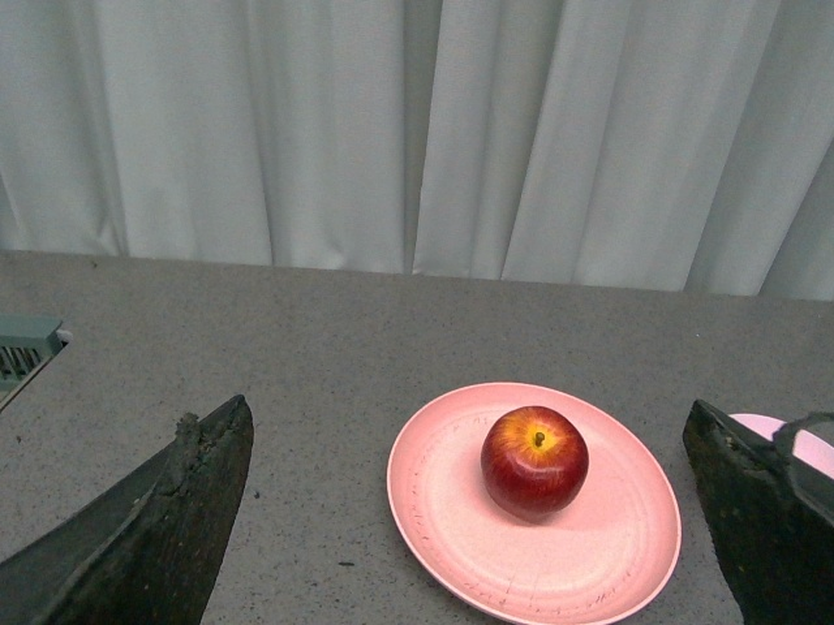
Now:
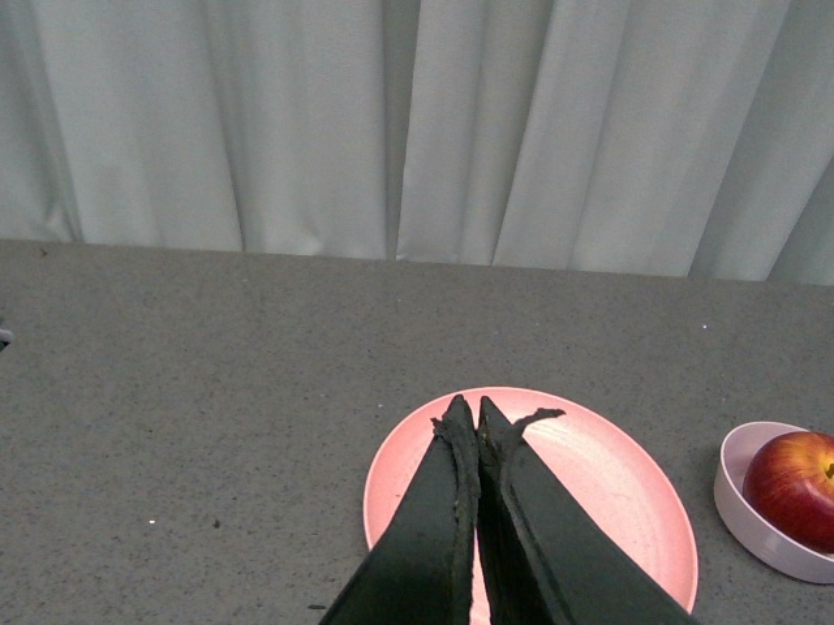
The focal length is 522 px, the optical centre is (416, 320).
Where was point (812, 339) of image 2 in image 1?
[799, 347]
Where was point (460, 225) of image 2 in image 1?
[472, 242]
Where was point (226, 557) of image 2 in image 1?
[266, 522]
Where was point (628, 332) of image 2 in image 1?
[626, 340]
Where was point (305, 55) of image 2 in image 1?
[335, 90]
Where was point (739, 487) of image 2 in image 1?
hidden
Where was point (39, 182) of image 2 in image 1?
[93, 202]
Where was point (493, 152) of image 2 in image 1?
[502, 176]
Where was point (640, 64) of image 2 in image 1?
[634, 98]
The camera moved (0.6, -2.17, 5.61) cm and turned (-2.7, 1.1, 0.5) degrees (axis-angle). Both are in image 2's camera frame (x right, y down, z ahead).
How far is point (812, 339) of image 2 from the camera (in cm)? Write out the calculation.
In image 1: (799, 347)
Lens distortion: small
Corrected for the turn = (799, 347) rotated by (2.7, -1.1, -0.5) degrees = (783, 319)
Shift in x = 783 − 812 = -29 px
Pixels from centre = 783 − 416 = 367 px
Depth = (focal length × move right − pixels from centre × move ahead) / shift = (522 × 0.6 − 367 × 5.61) / (-29) = (313.2 − 2058.87) / (-29) = -1745.67 / (-29) = 60.2 cm
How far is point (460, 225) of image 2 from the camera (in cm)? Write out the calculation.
In image 1: (472, 242)
Lens distortion: small
Corrected for the turn = (472, 242) rotated by (2.7, -1.1, -0.5) degrees = (462, 216)
Shift in y = 216 − 225 = -9 px, too small to triangulate
Depth ≈ 66.1 cm
